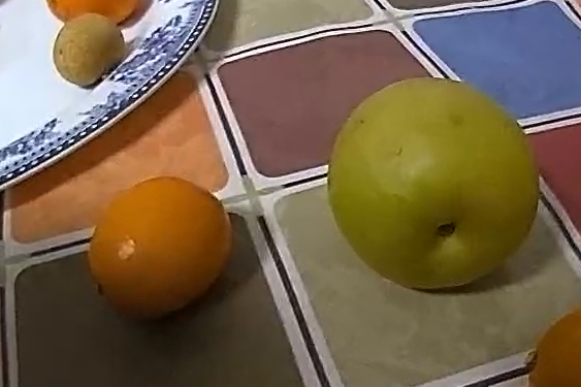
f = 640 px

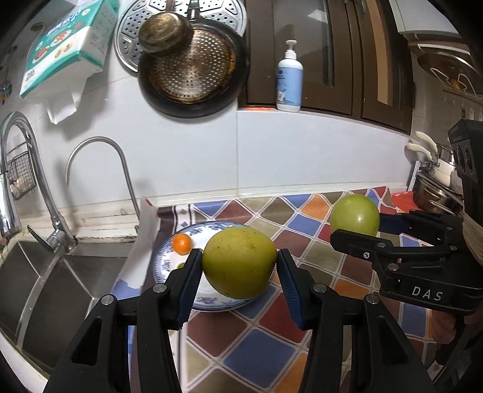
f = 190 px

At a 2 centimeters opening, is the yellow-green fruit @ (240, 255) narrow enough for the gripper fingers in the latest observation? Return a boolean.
false
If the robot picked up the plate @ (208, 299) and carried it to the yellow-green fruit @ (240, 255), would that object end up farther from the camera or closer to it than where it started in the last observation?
closer
